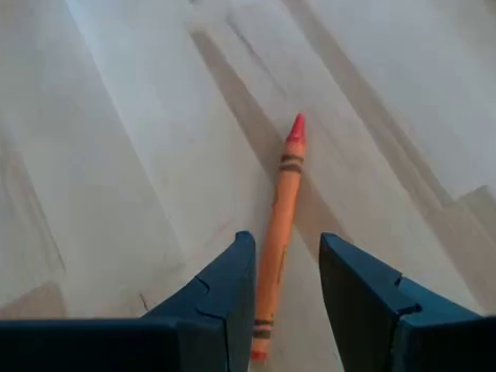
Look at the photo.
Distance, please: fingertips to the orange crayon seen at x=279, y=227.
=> roughly 21 millimetres
